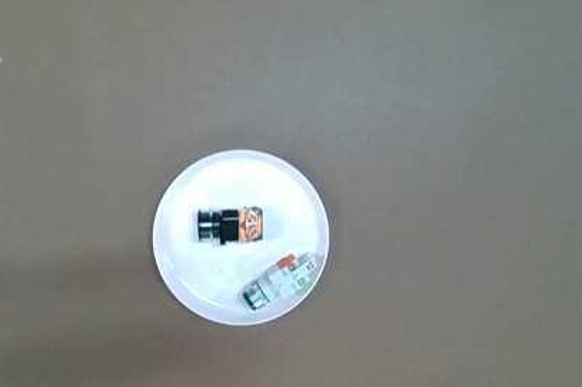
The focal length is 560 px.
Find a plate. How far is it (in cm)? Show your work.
Location: (195, 277)
Opposite edges: (152, 238), (329, 238)
Apparent size = 329 - 152 = 177 px
Physical size ≈ 18.6 cm
Distance from the camera = focal length * physical size / apparent size = 560 * 18.6 / 177 = 58.8 cm
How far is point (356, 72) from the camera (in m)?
0.566
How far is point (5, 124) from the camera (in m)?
0.579
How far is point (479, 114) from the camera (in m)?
0.571
